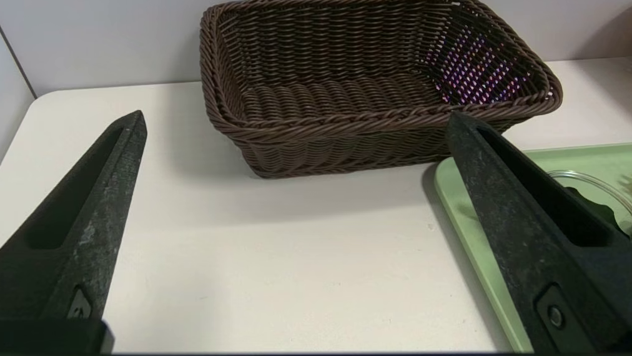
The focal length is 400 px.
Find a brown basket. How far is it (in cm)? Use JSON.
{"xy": [364, 68], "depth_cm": 48.5}
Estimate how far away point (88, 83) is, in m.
0.499
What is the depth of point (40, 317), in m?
0.061
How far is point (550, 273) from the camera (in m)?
0.075
